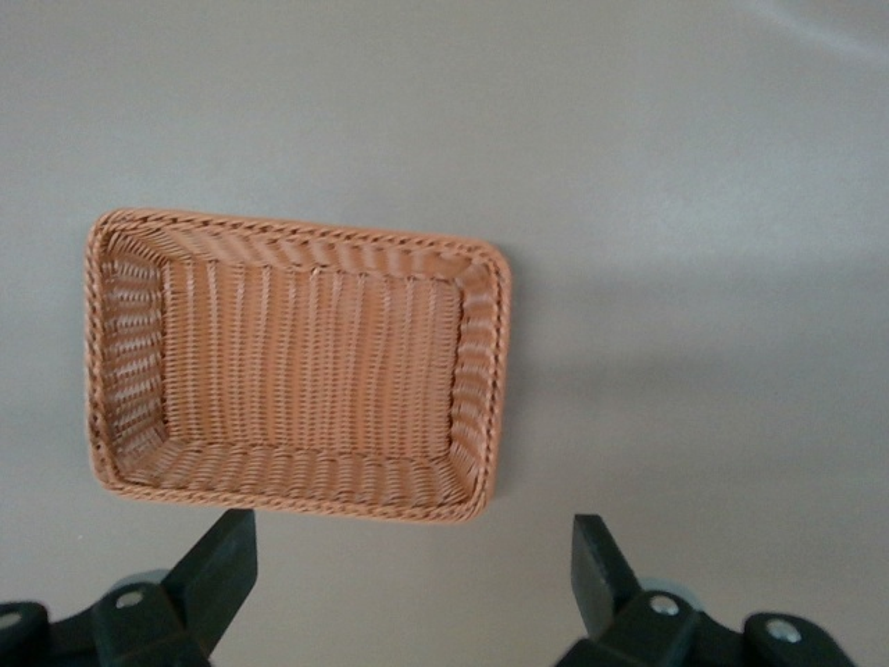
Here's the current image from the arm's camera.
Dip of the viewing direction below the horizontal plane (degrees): 83°
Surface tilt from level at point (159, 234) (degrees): 66°
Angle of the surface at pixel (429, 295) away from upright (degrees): 89°
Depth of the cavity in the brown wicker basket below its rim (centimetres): 5.8 centimetres
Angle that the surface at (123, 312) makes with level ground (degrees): 67°
